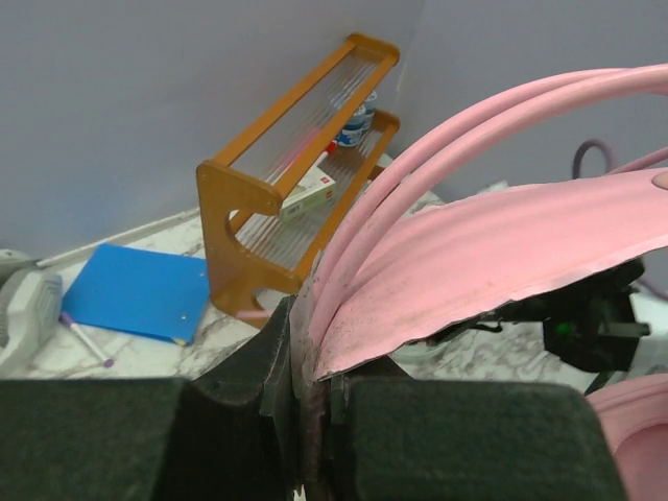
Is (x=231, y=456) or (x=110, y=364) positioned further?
(x=110, y=364)

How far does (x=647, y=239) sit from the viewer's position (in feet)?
0.264

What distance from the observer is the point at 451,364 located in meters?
0.707

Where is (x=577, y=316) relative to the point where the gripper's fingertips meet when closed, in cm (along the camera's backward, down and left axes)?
(-22.2, 3.7, -22.6)

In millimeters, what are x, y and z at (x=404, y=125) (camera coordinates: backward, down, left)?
(-1040, -331, -171)

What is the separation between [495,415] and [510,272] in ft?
0.195

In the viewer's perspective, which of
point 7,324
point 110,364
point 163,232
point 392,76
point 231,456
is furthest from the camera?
point 392,76

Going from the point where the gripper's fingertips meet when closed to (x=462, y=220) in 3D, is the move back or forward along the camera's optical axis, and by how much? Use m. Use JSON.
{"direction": "back", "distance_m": 0.044}

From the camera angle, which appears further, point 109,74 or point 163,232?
point 163,232

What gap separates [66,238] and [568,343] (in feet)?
2.509

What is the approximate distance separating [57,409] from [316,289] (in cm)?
7.2

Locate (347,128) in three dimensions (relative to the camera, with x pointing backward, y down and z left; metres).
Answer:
(-0.762, -0.236, -0.018)

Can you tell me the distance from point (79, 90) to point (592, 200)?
64.0 cm

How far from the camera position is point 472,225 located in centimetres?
10.2

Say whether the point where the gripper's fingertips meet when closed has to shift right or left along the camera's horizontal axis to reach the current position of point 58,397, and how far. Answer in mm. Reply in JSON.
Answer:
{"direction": "left", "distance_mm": 16}

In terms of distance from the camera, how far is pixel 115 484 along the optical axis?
29 millimetres

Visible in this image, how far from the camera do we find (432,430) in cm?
3.1

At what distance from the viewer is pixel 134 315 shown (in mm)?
652

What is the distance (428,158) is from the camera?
0.097 meters

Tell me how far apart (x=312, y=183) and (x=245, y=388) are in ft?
1.987

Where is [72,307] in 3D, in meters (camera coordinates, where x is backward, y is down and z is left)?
(-0.650, 0.083, 0.426)

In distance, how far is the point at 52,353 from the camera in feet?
1.979

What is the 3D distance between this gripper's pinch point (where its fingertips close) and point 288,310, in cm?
2.9

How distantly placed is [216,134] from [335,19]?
11.70 inches

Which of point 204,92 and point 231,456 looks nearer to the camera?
point 231,456

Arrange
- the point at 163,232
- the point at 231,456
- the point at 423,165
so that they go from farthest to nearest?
the point at 163,232 → the point at 423,165 → the point at 231,456

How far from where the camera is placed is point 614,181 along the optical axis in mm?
99
